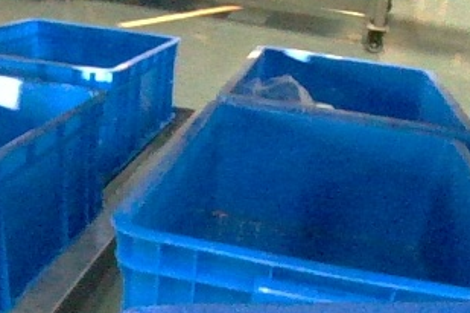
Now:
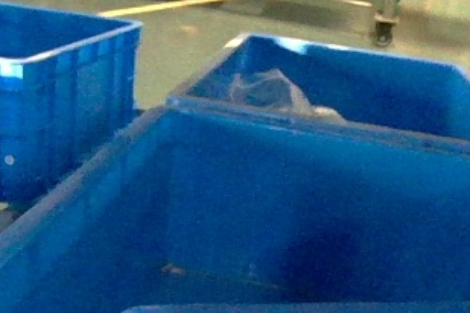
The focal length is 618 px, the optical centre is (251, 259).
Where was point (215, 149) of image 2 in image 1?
[251, 130]
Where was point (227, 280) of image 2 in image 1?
[257, 221]
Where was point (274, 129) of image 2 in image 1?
[290, 115]
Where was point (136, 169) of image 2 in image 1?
[205, 140]
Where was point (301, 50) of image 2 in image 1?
[306, 60]
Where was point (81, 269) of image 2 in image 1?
[183, 194]
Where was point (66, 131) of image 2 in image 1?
[132, 121]
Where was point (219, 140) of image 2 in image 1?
[254, 124]
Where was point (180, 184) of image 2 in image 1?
[226, 154]
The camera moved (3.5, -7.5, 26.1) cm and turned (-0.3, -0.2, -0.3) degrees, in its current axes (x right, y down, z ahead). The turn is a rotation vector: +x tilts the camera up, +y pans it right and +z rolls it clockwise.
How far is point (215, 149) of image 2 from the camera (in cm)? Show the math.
Same point in image 1: (251, 130)
Lens distortion: small
Without the rotation = (251, 130) rotated by (0.3, 0.2, 0.3) degrees = (254, 127)
Shift in x = 254 - 215 = 39 px
Pixels from centre = 254 - 251 = 3 px
Depth = (focal length * move right - pixels from centre * move ahead) / shift = (618 * 3.5 - 3 * 26.1) / 39 = (2163 - 78.3) / 39 = 2084.7 / 39 = 53.5 cm
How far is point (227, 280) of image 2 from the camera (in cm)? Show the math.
Same point in image 1: (257, 221)
Lens distortion: small
Without the rotation = (257, 221) rotated by (0.3, 0.2, 0.3) degrees = (259, 218)
Shift in y = 218 - 280 = -62 px
Pixels from centre = 218 - 259 = -41 px
Depth = (focal length * move down - pixels from centre * move ahead) / shift = (618 * (-7.5) - (-41) * 26.1) / (-62) = (-4635 - (-1070.1)) / (-62) = -3564.9 / (-62) = 57.5 cm
